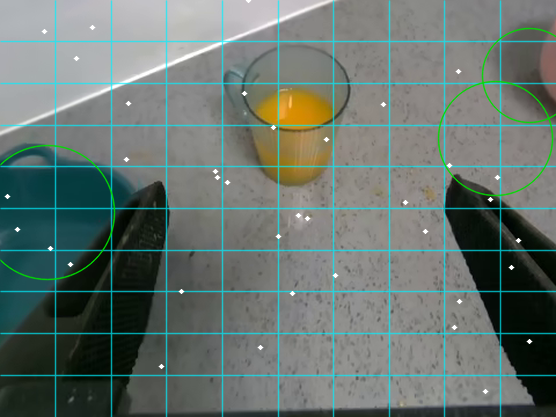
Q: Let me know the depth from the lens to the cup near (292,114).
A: Approximately 33.9 cm.
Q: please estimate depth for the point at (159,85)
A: Approximately 42.4 cm.
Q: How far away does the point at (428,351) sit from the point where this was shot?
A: Approximately 31.4 cm.
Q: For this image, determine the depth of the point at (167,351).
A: Approximately 31.9 cm.
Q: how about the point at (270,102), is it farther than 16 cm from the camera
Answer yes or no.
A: Yes.
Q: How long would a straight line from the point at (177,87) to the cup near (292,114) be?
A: Approximately 16.0 cm.
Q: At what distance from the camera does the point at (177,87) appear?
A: Approximately 42.3 cm.
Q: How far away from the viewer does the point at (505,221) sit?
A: Approximately 9.5 cm.
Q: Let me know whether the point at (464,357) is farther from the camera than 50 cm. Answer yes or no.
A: No.
